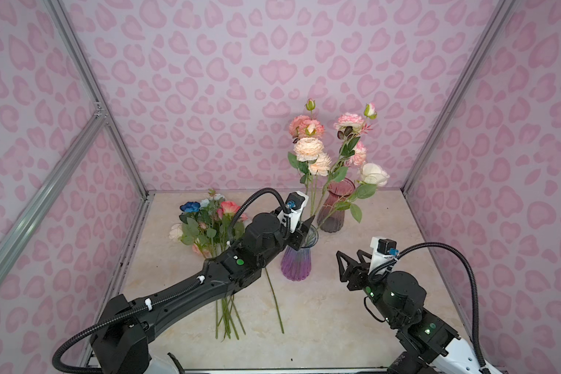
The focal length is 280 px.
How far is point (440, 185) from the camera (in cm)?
105.8
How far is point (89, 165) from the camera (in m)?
0.902
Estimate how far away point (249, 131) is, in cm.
104.6
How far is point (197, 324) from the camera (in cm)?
87.6
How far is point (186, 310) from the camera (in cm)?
48.9
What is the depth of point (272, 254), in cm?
60.5
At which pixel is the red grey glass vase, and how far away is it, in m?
(330, 219), 1.040 m
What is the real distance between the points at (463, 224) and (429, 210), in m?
0.182
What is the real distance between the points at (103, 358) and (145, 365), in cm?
6.7
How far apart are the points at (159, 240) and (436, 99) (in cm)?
112.6
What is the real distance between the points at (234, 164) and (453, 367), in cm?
94.6
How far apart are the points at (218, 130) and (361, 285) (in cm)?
74.2
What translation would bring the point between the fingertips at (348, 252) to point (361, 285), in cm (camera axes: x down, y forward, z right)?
7.0, -8.2, 0.7
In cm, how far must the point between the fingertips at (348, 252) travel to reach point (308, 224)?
16.9
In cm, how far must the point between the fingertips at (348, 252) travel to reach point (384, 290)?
17.8
